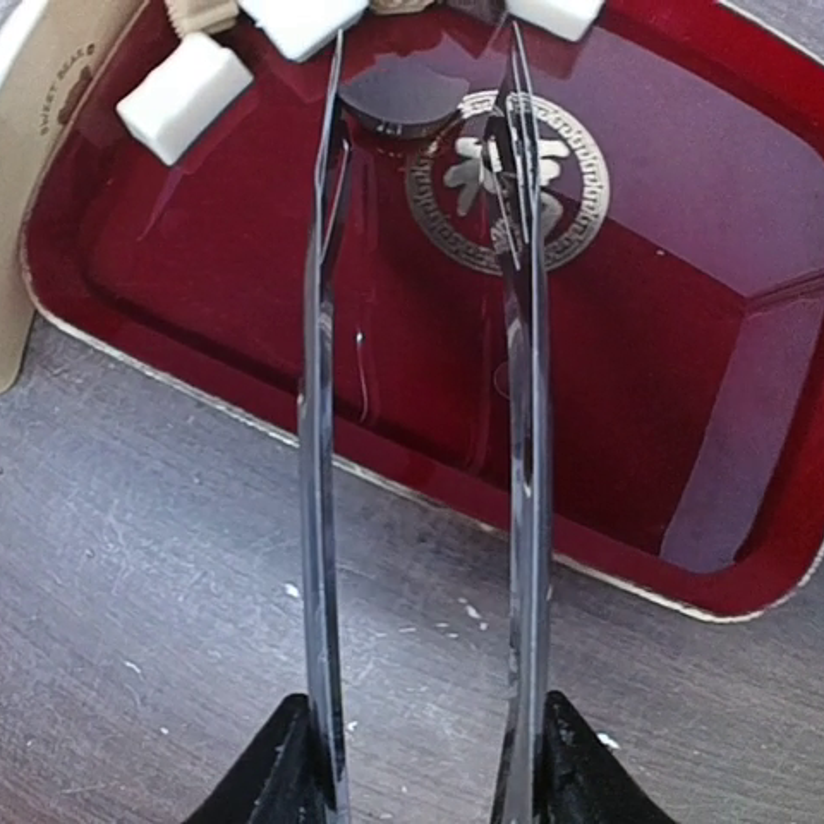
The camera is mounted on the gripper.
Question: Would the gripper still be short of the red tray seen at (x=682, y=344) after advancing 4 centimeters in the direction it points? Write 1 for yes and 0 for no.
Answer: 1

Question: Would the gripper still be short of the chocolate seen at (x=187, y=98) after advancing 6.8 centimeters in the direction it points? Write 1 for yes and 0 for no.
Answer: 1

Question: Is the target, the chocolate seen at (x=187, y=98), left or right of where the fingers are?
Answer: left

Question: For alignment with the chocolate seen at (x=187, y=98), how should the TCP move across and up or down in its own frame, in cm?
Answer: 6.4 to the left, then 11.0 up

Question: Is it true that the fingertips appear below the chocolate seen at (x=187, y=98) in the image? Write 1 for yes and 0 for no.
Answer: 1

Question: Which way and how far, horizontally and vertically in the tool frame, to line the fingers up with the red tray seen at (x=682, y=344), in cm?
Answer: 7.1 to the right, then 4.4 up

